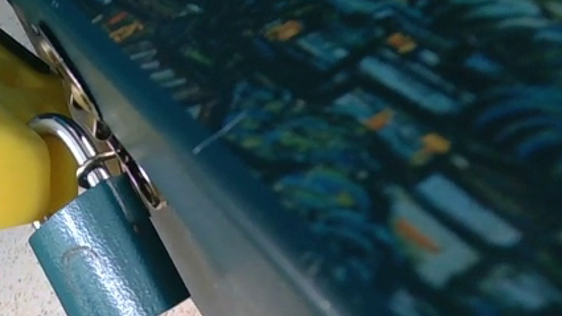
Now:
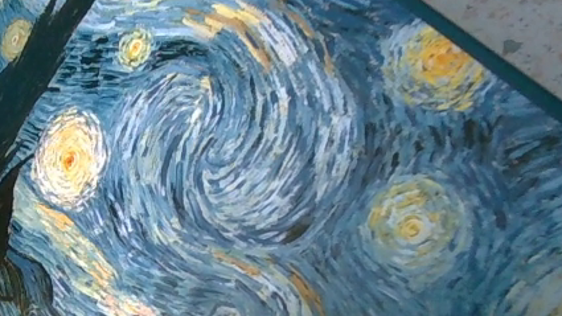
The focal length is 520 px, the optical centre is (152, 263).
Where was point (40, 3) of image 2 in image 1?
out of view
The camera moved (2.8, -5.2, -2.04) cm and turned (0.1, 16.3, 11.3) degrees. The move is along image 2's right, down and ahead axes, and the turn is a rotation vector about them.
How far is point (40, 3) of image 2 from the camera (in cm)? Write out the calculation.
Same point in image 1: out of view, so can't triangulate
Depth ≈ 13.1 cm
